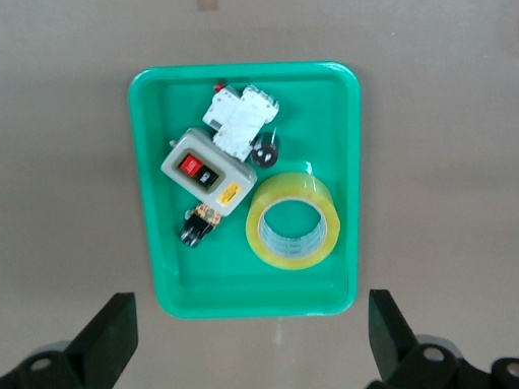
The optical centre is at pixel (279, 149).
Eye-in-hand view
vector from the fingertips to the tape, camera axes (x right, y down, z forward), in cm?
Answer:
1.6, 6.4, 31.9
